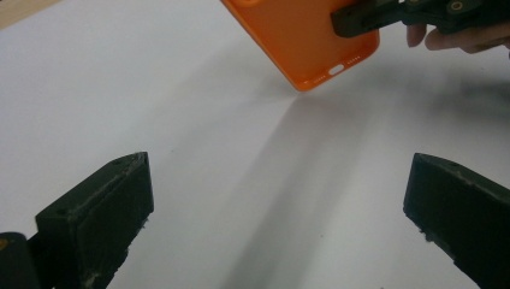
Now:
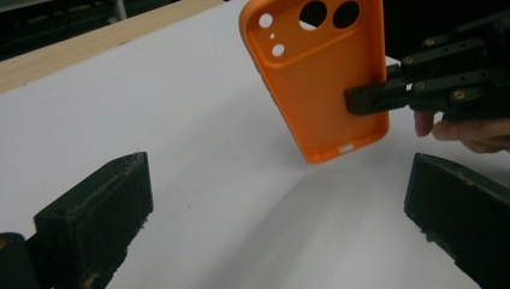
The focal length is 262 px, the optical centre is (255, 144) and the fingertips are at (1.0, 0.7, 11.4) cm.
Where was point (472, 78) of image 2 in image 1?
out of view
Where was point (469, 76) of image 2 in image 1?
out of view
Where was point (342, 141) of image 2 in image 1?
[331, 63]
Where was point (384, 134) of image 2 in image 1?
[374, 50]
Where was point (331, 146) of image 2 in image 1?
[320, 69]
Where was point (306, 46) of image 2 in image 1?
out of view
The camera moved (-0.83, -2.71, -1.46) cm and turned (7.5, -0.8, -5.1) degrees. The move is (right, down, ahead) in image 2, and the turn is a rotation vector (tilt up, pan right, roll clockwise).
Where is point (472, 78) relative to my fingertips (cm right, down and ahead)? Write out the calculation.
In image 1: out of view, so can't triangulate
Depth by eye ≈ 16.2 cm
Right of the camera ≈ 13.6 cm
Down from the camera ≈ -4.1 cm
From the fingertips = (right, down, depth) - fingertips = (13.6, -4.1, 16.2) - (1.0, 0.7, 11.4) = (12.6, -4.8, 4.8) cm
Would closing now pinch that exact spot? no
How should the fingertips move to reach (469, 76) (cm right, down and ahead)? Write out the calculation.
In image 1: out of view, so can't triangulate
Depth by eye ≈ 16.4 cm
Right of the camera ≈ 13.6 cm
Down from the camera ≈ -4.3 cm
From the fingertips = (right, down, depth) - fingertips = (13.6, -4.3, 16.4) - (1.0, 0.7, 11.4) = (12.6, -5.0, 5.0) cm
Would closing now pinch that exact spot? no
